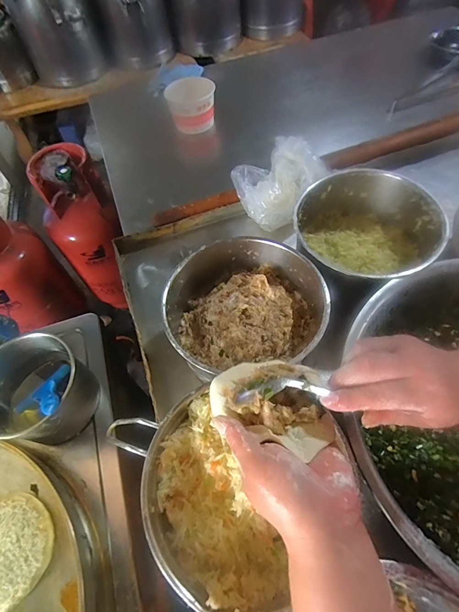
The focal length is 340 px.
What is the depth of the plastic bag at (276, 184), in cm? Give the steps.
Edge pixels: (244, 210), (319, 157)
Real size ~ 17.3 cm
Apparent size = sqrt((319 - 244)**2 + (210 - 157)**2) = 92 px
Depth = focal length * real size / apparent size = 340 * 17.3 / 92 = 63.9 cm
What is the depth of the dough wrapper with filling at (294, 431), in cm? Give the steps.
Edge pixels: (213, 378), (335, 438)
Real size ~ 12.6 cm
Apparent size = sqrt((335 - 213)**2 + (438 - 378)**2) = 136 px
Depth = focal length * real size / apparent size = 340 * 12.6 / 136 = 31.5 cm
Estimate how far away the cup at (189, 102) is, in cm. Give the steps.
Edge pixels: (190, 77), (190, 135)
Real size ~ 13.7 cm
Apparent size = 135 - 77 = 58 px
Depth = focal length * real size / apparent size = 340 * 13.7 / 58 = 80.3 cm
